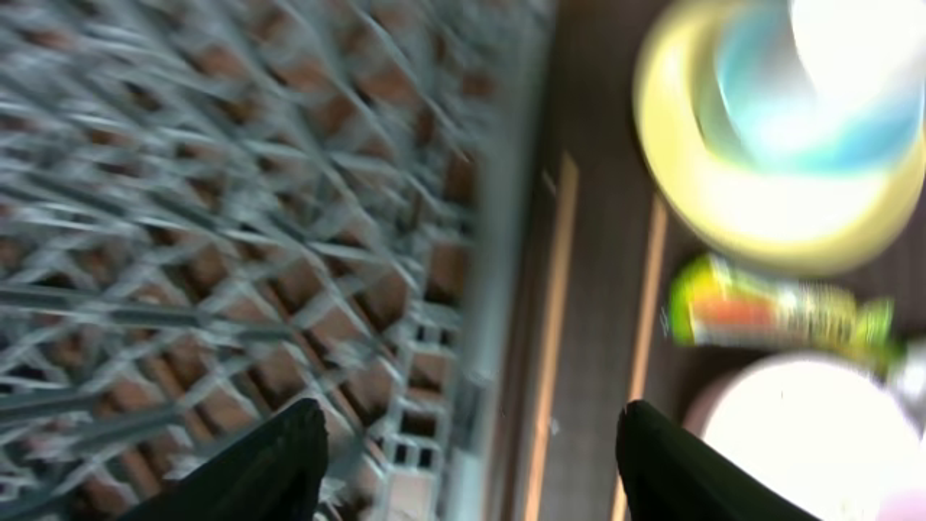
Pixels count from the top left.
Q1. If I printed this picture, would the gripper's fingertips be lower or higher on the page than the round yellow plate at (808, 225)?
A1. lower

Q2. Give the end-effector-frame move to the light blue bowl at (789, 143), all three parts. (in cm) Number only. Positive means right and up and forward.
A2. (+17.8, +1.7, +18.8)

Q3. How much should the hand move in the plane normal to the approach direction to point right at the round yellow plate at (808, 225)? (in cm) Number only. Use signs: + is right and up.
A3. (+21.8, -3.8)

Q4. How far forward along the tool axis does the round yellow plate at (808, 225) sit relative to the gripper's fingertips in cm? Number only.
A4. 20.7

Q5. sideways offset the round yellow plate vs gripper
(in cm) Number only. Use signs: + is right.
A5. +21.8

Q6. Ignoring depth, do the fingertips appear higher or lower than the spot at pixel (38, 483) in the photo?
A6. higher

